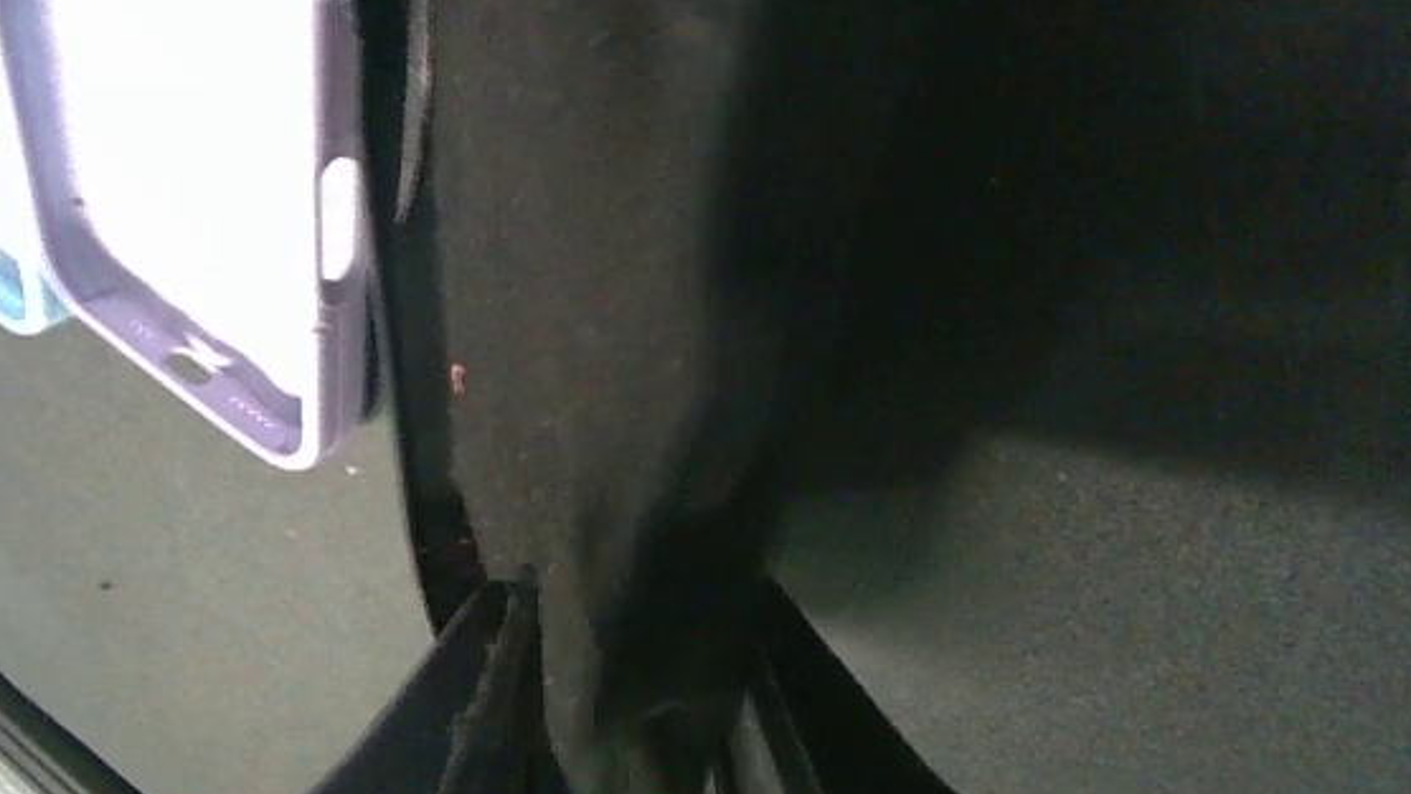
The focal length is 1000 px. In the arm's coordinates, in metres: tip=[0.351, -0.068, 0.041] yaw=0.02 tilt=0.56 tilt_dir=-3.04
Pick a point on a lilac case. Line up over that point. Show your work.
Lilac case: at (183, 44)
Where the gripper would land: (761, 461)
Error right in the picture ≈ -0.093 m
Error up in the picture ≈ 0.038 m
Picture right, in the arm's axes = (cos(yaw), sin(yaw)) = (cos(0.02), sin(0.02)) = (1.000, 0.020)
Picture up, in the arm's axes = (-sin(yaw), cos(yaw)) = (-0.020, 1.000)
Move = error right × picture right + error up × picture up = -0.093 × (1.000, 0.020) + 0.038 × (-0.020, 1.000) = (-0.094, 0.036) m
New position = tip + move = (0.351, -0.068) + (-0.094, 0.036) = (0.257, -0.032) m
Length of the move = √((-0.094)² + 0.036²) = 0.101 m
Lined up to begin with (within 0.02 m)? 0.101 ≥ 0.02, so no
